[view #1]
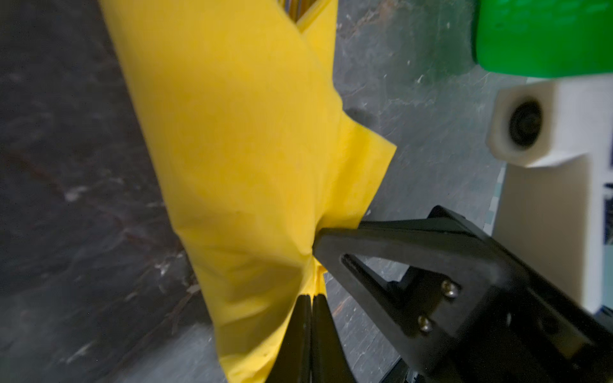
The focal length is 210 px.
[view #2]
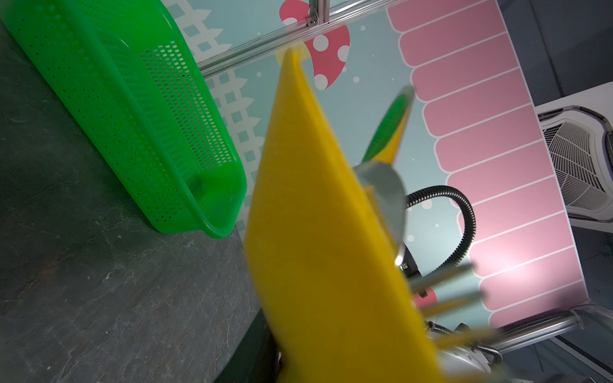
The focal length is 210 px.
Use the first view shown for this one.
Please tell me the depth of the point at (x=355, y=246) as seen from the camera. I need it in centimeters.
Approx. 10.7 cm.
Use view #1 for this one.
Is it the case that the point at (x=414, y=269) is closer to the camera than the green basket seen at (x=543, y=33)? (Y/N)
Y.
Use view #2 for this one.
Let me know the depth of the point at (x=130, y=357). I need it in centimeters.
Approx. 23.9 cm.
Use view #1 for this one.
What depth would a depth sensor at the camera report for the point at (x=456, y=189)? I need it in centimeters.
Approx. 26.1 cm.
